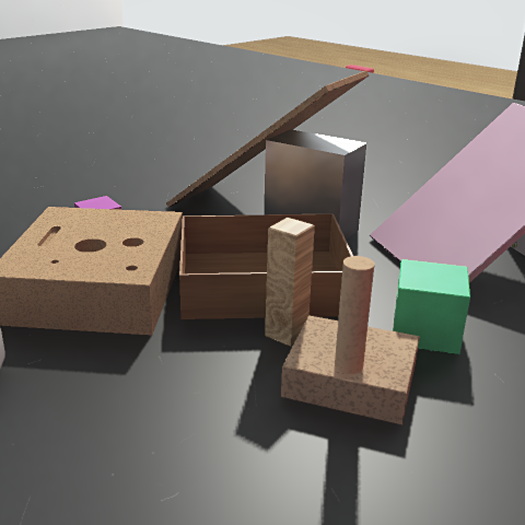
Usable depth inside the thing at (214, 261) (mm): 34 mm
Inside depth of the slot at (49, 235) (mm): 4 mm
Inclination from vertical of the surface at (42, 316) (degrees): 0°
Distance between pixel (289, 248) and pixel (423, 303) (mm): 95 mm
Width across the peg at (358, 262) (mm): 17 mm
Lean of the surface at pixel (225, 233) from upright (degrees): 0°
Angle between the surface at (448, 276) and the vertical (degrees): 90°
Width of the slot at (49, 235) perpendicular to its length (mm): 8 mm
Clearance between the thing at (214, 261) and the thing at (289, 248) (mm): 8 mm
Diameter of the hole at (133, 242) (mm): 16 mm
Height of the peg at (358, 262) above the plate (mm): 67 mm
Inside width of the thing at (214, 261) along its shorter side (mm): 102 mm
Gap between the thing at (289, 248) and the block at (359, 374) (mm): 6 mm
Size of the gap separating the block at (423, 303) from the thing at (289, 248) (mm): 56 mm
